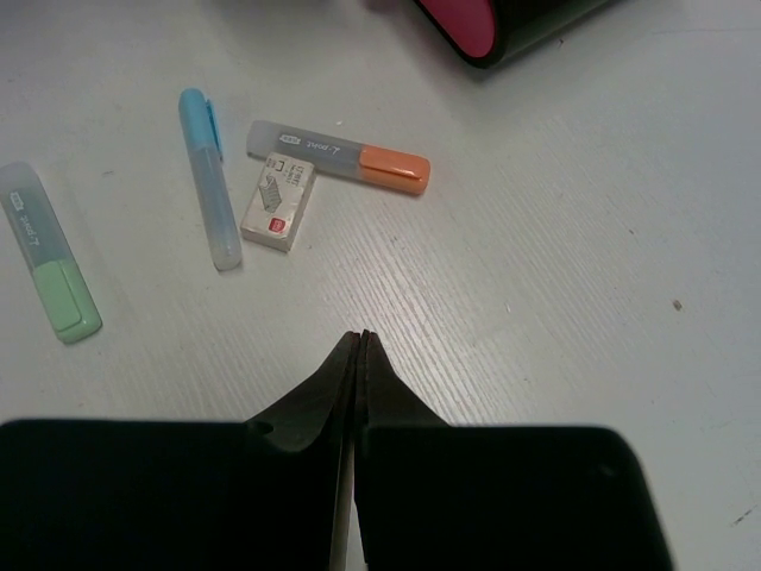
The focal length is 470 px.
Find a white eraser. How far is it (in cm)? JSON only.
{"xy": [270, 223], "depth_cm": 27.9}
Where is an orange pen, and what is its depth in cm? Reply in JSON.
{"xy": [392, 169], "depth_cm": 29.1}
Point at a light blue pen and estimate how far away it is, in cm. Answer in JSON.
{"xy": [196, 110], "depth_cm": 29.1}
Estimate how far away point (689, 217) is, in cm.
31.4
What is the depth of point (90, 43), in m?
0.320
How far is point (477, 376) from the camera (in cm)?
27.9
